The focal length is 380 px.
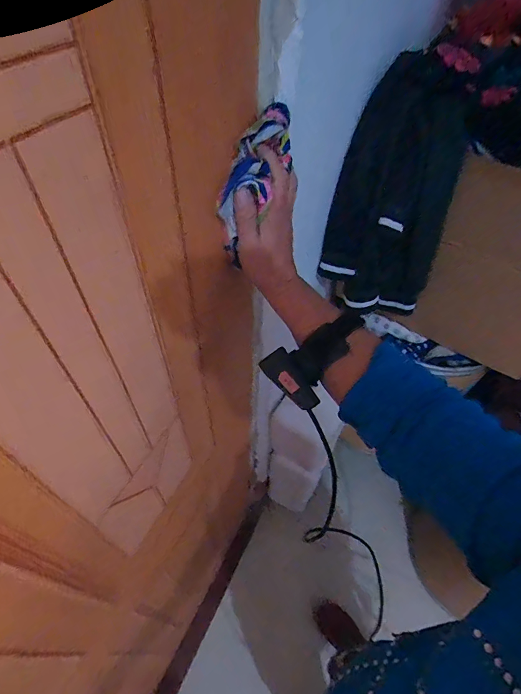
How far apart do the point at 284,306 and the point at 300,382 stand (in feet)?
0.258

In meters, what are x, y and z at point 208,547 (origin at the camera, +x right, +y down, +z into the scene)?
(-0.161, 0.618, 1.161)

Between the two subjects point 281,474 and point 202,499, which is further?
point 281,474

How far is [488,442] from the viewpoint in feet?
0.953

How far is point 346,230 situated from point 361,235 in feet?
0.100

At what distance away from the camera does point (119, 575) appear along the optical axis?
452mm

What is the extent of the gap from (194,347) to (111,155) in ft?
0.734

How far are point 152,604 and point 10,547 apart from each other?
468 mm

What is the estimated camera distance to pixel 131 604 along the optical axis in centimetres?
56.0

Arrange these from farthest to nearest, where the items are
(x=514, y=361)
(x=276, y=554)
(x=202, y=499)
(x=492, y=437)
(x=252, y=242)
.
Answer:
(x=276, y=554)
(x=514, y=361)
(x=202, y=499)
(x=252, y=242)
(x=492, y=437)

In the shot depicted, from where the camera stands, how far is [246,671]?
104.5 cm

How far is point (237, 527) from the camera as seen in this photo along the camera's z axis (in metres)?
1.202

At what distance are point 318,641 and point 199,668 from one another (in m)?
0.345

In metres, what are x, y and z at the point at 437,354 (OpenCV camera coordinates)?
(0.402, 0.018, 0.853)

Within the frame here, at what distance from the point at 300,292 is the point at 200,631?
1125 millimetres

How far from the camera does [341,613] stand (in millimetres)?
1100

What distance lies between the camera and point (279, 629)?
1.115 meters

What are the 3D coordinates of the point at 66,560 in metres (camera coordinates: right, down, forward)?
(-0.168, 0.185, 0.326)

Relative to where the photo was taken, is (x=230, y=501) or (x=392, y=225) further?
(x=230, y=501)

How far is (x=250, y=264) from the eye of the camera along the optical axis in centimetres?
37.4

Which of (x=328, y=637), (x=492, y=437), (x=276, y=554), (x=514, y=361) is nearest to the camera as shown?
(x=492, y=437)

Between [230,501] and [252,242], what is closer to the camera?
[252,242]

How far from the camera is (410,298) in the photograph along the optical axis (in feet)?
2.518
